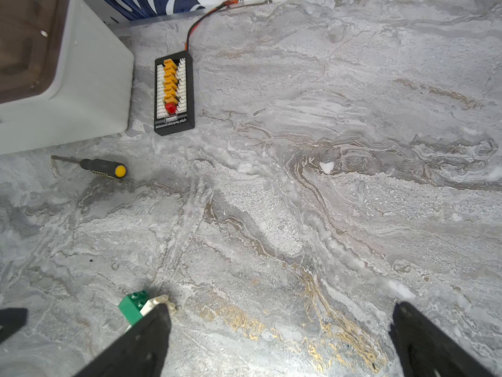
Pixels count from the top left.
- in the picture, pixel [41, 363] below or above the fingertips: below
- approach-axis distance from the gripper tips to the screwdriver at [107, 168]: 11 inches
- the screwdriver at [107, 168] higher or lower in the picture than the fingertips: higher
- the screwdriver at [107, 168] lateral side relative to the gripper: left
